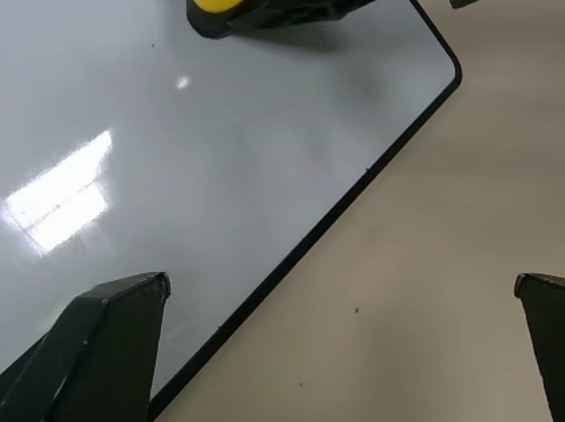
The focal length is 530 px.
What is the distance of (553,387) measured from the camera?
8.8cm

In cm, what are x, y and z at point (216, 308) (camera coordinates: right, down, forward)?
(-2.2, 3.3, 17.4)

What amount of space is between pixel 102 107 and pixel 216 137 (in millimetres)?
39

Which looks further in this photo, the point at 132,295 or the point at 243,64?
the point at 243,64

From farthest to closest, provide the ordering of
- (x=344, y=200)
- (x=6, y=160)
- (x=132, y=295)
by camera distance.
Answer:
(x=344, y=200)
(x=6, y=160)
(x=132, y=295)

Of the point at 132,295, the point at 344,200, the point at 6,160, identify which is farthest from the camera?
the point at 344,200

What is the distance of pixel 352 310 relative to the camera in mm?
184

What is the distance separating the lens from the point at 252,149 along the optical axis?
0.648 feet

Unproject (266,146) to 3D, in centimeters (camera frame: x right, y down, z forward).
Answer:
(-0.6, -2.4, 20.1)

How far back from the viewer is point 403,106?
0.787 feet

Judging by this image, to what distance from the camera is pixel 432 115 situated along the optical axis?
0.838ft

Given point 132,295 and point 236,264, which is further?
point 236,264

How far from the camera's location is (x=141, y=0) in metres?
0.193

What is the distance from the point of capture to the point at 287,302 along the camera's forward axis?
0.608 feet

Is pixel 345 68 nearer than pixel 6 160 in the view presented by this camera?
No

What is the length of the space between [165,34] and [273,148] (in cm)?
5.5

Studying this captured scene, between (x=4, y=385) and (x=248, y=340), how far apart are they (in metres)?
0.116

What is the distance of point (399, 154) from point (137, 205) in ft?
0.397

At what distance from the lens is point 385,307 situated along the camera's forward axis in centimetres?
18.4

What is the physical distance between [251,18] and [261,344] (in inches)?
4.53

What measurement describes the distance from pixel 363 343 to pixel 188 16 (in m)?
0.132

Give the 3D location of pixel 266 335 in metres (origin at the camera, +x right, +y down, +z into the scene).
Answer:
(-0.005, 0.042, 0.176)

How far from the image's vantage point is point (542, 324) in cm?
9.4
